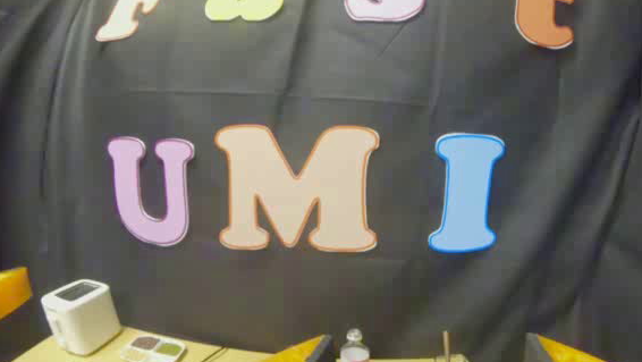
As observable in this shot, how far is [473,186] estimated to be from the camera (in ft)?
2.727

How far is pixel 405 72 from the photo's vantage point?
2.774ft

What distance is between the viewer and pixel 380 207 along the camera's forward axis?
86.2cm

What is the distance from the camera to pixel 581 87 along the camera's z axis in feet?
2.544

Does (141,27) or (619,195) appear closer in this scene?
(619,195)

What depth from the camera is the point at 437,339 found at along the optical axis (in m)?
0.850

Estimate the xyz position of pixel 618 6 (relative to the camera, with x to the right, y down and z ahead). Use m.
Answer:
(0.850, -0.641, 0.715)

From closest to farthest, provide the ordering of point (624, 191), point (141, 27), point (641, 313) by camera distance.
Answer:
point (641, 313)
point (624, 191)
point (141, 27)

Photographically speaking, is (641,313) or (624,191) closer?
(641,313)

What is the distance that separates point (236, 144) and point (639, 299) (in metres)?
1.094

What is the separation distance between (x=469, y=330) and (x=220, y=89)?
951mm

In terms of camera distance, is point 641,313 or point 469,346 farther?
point 469,346

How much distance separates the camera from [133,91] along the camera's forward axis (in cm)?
84.4

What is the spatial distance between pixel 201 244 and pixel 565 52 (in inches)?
44.53

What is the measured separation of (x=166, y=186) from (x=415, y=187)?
24.34 inches

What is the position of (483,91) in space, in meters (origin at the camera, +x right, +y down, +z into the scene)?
(0.395, -0.261, 0.820)

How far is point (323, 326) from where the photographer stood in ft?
2.887

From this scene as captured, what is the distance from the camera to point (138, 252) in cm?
85.4

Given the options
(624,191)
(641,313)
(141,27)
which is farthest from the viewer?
(141,27)

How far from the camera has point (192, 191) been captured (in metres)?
0.865

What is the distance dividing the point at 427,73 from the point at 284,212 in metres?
0.517

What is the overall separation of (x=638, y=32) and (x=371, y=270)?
1.130 meters

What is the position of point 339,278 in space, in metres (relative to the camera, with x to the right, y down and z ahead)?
(0.038, 0.272, 0.875)
